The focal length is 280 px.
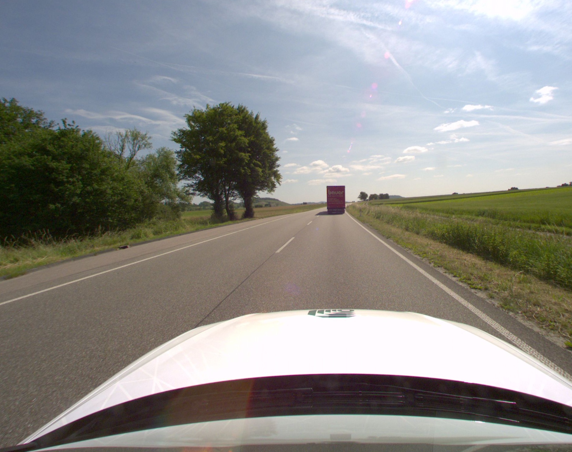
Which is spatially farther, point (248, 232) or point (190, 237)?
point (248, 232)

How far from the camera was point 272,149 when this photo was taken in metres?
33.2

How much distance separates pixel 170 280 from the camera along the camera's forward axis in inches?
256

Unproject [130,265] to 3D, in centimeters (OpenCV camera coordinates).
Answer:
(-422, 103, 875)

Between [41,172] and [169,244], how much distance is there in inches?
774

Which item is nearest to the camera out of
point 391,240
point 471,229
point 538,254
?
point 538,254

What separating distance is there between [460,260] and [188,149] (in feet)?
84.3

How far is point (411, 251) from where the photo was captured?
8.56 metres

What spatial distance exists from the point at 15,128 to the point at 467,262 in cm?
6310

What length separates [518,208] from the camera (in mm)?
18379

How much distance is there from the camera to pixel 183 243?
13131mm

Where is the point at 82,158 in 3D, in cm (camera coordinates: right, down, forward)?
(-1765, -607, 2764)

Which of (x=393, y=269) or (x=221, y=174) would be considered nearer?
(x=393, y=269)

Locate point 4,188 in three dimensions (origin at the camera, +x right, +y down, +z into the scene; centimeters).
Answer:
(-2223, -315, 2630)

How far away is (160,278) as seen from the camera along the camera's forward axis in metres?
6.70

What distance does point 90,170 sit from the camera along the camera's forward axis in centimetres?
2971

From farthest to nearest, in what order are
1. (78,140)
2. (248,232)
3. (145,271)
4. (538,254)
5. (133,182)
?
1. (133,182)
2. (78,140)
3. (248,232)
4. (145,271)
5. (538,254)

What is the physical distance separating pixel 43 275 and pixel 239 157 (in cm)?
2221

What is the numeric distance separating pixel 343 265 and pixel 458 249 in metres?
4.33

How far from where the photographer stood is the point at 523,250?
19.6 ft

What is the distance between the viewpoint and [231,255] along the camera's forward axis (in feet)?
30.3

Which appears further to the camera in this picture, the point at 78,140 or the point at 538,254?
the point at 78,140

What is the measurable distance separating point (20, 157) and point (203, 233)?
746 inches
